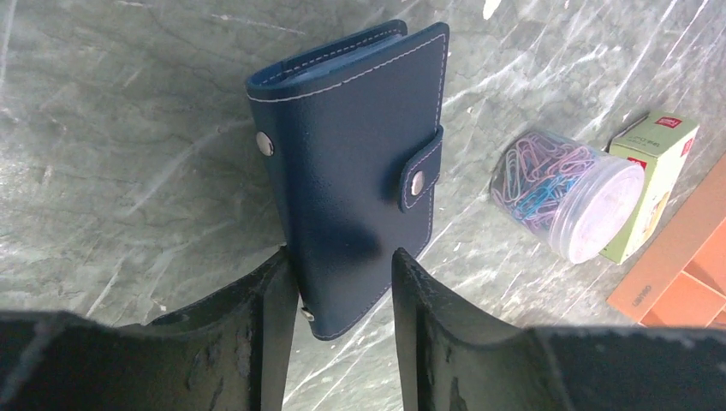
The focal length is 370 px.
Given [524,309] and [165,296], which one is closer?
[165,296]

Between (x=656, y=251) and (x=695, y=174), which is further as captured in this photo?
(x=656, y=251)

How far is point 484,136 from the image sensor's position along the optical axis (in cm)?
19.4

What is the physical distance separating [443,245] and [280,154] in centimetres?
14.6

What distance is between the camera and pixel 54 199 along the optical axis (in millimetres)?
106

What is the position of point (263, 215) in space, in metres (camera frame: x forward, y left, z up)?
(0.146, 0.039, -0.003)

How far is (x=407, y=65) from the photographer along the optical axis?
0.11 m

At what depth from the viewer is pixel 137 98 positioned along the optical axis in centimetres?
10.5

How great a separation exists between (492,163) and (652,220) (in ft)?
0.64

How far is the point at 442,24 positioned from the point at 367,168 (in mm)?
53

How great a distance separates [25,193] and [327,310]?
98 mm

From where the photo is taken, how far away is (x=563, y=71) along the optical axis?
0.664ft

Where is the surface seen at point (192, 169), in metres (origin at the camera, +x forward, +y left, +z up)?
(0.123, 0.057, 0.013)

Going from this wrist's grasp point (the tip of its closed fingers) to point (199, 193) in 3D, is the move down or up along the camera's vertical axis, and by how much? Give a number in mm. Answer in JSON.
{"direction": "up", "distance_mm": 22}

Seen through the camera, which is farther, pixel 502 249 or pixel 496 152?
pixel 502 249

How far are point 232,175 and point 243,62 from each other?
3.9 cm

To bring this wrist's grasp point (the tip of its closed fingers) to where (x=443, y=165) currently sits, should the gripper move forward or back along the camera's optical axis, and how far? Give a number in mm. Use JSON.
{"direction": "forward", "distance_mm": 39}

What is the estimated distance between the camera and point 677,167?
0.898 feet

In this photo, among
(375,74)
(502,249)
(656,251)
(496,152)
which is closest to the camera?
(375,74)

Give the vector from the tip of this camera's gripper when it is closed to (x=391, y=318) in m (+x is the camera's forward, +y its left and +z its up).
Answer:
(0.083, -0.025, -0.052)

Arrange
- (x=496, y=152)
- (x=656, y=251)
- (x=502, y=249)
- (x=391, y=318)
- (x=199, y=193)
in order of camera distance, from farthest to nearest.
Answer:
(x=656, y=251) > (x=502, y=249) > (x=391, y=318) > (x=496, y=152) > (x=199, y=193)

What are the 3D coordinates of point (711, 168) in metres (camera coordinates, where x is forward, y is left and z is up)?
(0.454, -0.434, 0.049)

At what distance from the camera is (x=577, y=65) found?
206mm

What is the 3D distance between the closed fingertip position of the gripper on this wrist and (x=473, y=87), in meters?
0.10

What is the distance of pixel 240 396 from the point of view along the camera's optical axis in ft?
0.22

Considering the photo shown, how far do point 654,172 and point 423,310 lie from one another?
25.6 centimetres

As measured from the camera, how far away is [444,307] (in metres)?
0.08
